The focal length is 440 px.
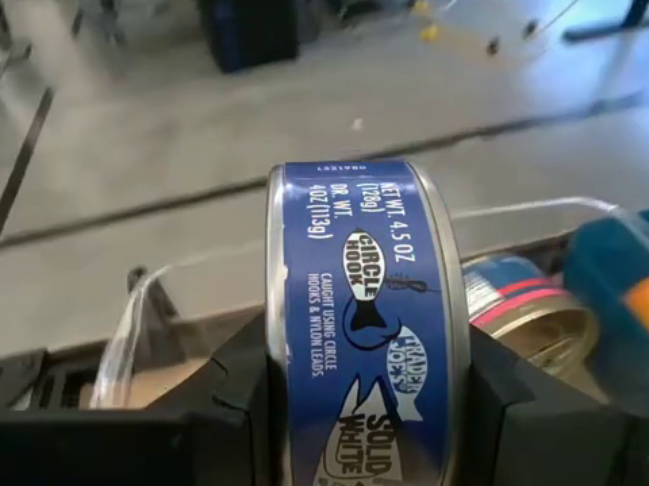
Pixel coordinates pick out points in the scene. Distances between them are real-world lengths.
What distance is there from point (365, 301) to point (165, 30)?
10.805ft

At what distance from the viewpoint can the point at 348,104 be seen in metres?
2.16

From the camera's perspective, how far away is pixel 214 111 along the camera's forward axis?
2187 millimetres

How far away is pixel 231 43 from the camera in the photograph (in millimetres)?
2349

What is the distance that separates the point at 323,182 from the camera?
9.4 cm

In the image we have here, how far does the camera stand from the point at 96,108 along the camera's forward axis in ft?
7.49

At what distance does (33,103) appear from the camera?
2.37m

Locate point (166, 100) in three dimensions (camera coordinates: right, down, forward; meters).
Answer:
(-0.845, -0.763, 2.298)

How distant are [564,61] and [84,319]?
2.54 m

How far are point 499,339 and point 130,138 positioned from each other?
2.19 meters

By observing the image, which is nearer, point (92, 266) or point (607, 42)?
point (92, 266)

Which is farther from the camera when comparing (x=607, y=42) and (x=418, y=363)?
(x=607, y=42)

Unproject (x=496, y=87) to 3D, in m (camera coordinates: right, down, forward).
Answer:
(0.846, -0.770, 2.205)

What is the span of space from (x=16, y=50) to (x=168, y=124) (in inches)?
67.43

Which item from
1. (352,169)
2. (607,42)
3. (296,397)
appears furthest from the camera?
(607,42)

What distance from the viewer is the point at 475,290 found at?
0.649 ft

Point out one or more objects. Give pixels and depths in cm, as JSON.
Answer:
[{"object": "blue fish can", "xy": [367, 317], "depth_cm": 7.5}]

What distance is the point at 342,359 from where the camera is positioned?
74 mm
